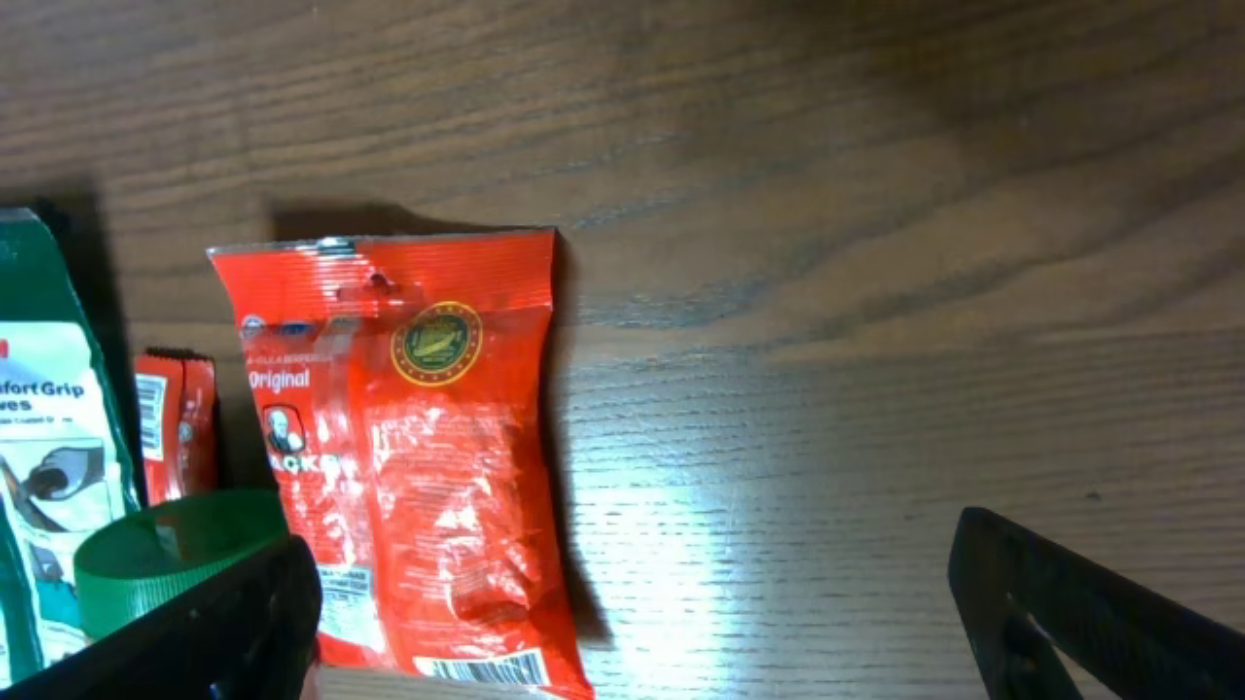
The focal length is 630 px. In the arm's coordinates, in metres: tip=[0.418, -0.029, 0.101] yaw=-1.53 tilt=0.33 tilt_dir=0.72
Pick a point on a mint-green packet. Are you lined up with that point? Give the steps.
Mint-green packet: pixel (67, 467)
Where the gripper would land: (692, 399)
Gap right in the image ≈ -0.247 m
Gap up in the image ≈ -0.039 m
Image right, in the arm's axes = (cos(yaw), sin(yaw)) = (cos(-1.53), sin(-1.53)) = (0.041, -0.999)
Image up, in the arm's axes = (-sin(yaw), cos(yaw)) = (0.999, 0.041)
Move = gap right * image right + gap up * image up = -0.247 * (0.041, -0.999) + (-0.039) * (0.999, 0.041) = (-0.049, 0.245) m
Target = tip + move = (0.418, -0.029) + (-0.049, 0.245) = (0.369, 0.216) m
Length of the move = sqrt((-0.049)^2 + 0.245^2) = 0.250 m
Lined up (within 0.02 m)? 0.250 >= 0.02, so no
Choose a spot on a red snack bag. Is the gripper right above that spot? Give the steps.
Red snack bag: pixel (176, 382)
Where the gripper would land: (692, 399)
Gap right in the image ≈ -0.197 m
Gap up in the image ≈ -0.004 m
Image right, in the arm's axes = (cos(yaw), sin(yaw)) = (cos(-1.53), sin(-1.53)) = (0.041, -0.999)
Image up, in the arm's axes = (-sin(yaw), cos(yaw)) = (0.999, 0.041)
Move = gap right * image right + gap up * image up = -0.197 * (0.041, -0.999) + (-0.004) * (0.999, 0.041) = (-0.012, 0.197) m
Target = tip + move = (0.418, -0.029) + (-0.012, 0.197) = (0.406, 0.168) m
Length of the move = sqrt((-0.012)^2 + 0.197^2) = 0.197 m
Lined up (within 0.02 m)? 0.197 >= 0.02, so no
